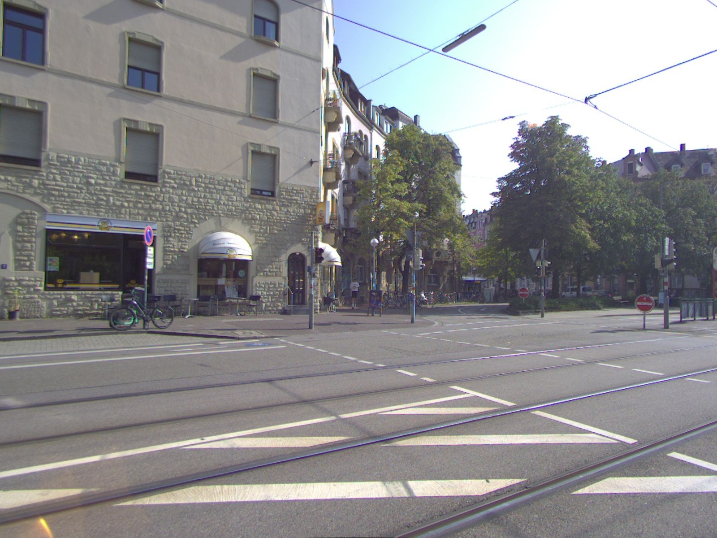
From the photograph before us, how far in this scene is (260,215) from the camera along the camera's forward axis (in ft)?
65.4

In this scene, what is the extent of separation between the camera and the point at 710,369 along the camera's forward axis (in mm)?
7863

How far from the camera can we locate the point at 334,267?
31.6m

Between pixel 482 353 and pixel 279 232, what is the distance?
1324cm

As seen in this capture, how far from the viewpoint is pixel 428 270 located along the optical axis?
52696 mm

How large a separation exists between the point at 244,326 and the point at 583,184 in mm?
25621

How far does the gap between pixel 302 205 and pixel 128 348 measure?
12.0 metres

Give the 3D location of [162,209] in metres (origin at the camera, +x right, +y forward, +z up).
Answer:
(-7.87, 17.73, 2.29)

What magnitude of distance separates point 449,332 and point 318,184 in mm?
13910

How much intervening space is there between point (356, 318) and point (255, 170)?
7.96 m

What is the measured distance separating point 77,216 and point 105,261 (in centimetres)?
573

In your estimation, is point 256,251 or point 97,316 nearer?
point 97,316

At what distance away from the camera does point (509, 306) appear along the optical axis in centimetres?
2810

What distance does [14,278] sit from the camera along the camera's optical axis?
1505cm

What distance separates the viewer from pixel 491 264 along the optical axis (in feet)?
171

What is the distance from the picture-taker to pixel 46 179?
15632 mm

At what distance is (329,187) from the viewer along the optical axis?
29.3 metres

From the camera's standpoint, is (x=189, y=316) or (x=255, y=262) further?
(x=255, y=262)

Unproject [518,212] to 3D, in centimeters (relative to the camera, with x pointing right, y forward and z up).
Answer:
(1105, 3051, 378)

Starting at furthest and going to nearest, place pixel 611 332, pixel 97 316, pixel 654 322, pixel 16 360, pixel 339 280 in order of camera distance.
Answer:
pixel 339 280 → pixel 654 322 → pixel 97 316 → pixel 611 332 → pixel 16 360

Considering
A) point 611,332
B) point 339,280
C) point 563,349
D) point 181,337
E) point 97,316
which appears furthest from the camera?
point 339,280

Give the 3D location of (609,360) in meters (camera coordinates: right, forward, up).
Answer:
(4.89, 8.58, -1.71)

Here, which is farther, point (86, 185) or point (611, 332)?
point (86, 185)
